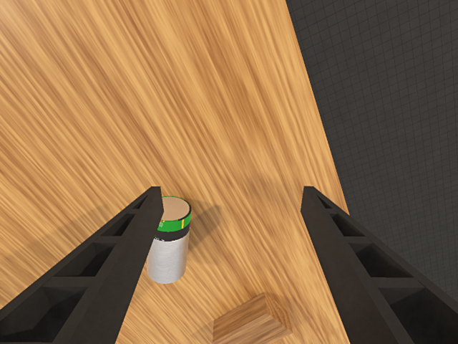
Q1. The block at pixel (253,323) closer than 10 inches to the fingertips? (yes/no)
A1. Yes

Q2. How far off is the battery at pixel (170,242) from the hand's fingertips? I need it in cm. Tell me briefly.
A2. The gap between the jaw tips and the battery at pixel (170,242) is about 5.3 centimeters.

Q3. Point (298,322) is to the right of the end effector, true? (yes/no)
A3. Yes

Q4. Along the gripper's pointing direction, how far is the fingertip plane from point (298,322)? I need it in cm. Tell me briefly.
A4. Measured along the approach axis, the fingertips are short of point (298,322) by 4.1 centimeters.

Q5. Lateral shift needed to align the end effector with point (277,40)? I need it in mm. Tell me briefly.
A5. Seen from the wrist camera, point (277,40) is offset from the fingertips by 21 millimeters right.

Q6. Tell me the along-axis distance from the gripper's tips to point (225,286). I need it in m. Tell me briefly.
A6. The remaining forward travel before the fingers are even with point (225,286) is 0.039 meters.

